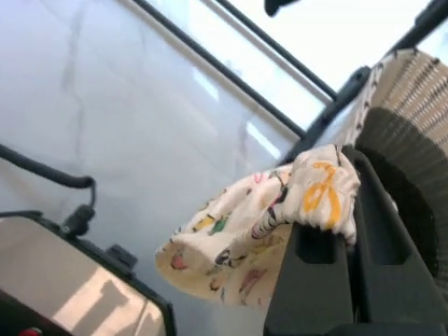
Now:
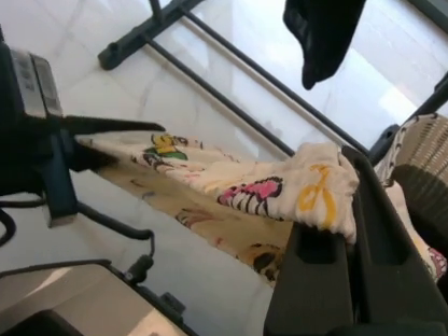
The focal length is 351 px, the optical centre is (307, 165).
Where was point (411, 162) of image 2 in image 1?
[384, 104]
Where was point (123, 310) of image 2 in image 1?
[61, 268]
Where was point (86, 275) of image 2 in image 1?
[10, 229]
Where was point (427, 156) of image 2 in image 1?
[401, 98]
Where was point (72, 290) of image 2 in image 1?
out of view
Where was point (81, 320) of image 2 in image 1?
[8, 280]
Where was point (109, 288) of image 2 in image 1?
[40, 243]
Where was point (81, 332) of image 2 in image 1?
[9, 293]
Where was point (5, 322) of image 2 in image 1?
out of view
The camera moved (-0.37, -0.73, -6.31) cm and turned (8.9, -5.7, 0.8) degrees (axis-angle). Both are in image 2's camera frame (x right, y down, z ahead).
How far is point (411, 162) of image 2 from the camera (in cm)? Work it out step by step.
Match in image 1: (384, 104)
Lens distortion: small
Without the rotation = (384, 104) rotated by (-8.9, 5.7, -0.8) degrees = (420, 157)
Disparity in x = 420 − 411 = 9 px, too small to triangulate
Depth ≈ 72.1 cm
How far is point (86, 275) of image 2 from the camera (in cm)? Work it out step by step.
Match in image 1: (10, 229)
Lens distortion: too large to triangulate
Depth ≈ 57.2 cm
